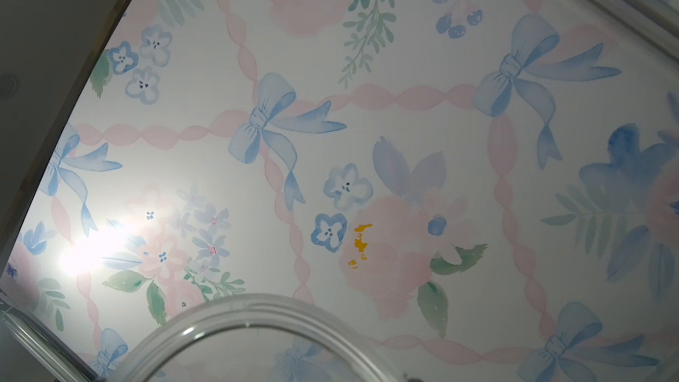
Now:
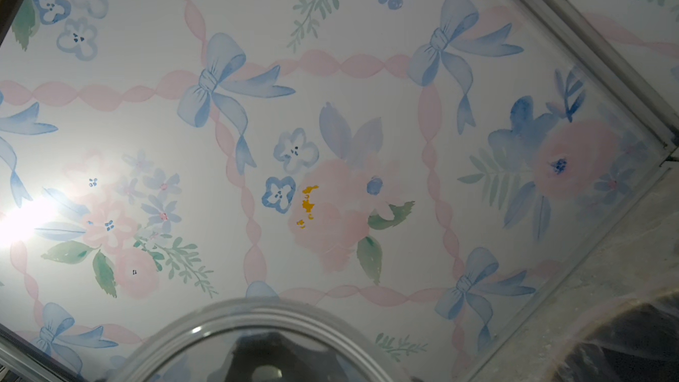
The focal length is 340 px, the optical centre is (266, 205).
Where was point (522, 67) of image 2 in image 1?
[620, 91]
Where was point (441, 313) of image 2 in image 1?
[525, 379]
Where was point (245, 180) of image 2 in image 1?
[294, 216]
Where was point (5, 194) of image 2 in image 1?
[76, 224]
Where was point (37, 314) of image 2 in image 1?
[96, 338]
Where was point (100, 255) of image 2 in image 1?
[153, 285]
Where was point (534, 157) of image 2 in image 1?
[644, 195]
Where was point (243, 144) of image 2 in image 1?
[292, 180]
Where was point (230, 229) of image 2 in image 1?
[278, 266]
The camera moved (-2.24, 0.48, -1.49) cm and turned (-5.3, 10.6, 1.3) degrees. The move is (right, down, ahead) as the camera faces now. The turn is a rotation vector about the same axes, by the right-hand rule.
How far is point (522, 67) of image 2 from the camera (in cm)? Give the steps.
Same point in image 1: (620, 91)
Lens distortion: small, but non-square pixels can throw off triangulation
Depth ~ 56.5 cm
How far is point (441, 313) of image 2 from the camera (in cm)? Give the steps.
Same point in image 1: (525, 379)
Lens distortion: small, but non-square pixels can throw off triangulation
Depth ~ 64.5 cm
